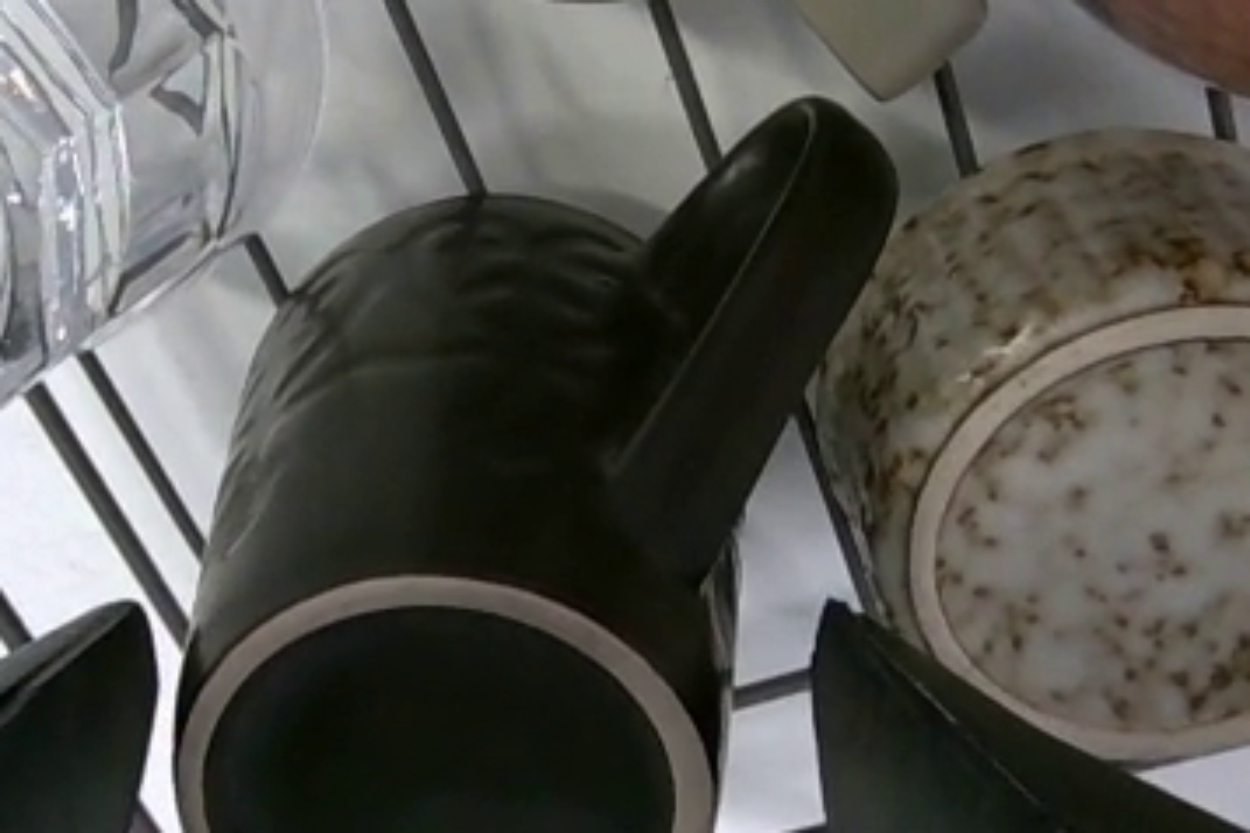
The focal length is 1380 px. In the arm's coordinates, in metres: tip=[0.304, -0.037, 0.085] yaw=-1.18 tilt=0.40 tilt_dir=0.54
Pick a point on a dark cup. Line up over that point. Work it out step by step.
Dark cup: pixel (453, 694)
Spot straight below the gripper: (475, 639)
Error right in the picture ≈ 0.001 m
Error up in the picture ≈ 0.013 m (as if seen from straight overhead; perspective puts the point's pixel below the landing spot)
Picture right, in the arm's axes = (cos(yaw), sin(yaw)) = (cos(-1.18), sin(-1.18)) = (0.381, -0.925)
Picture up, in the arm's axes = (-sin(yaw), cos(yaw)) = (0.925, 0.381)
Move = error right · picture right + error up · picture up = 0.001 · (0.381, -0.925) + 0.013 · (0.925, 0.381) = (0.012, 0.004) m
Goal = tip + move = (0.304, -0.037) + (0.012, 0.004) = (0.316, -0.033) m
Distance to move = √(0.012² + 0.004²) = 0.013 m
Already lined up (within 0.02 m)? 0.013 < 0.02, so yes
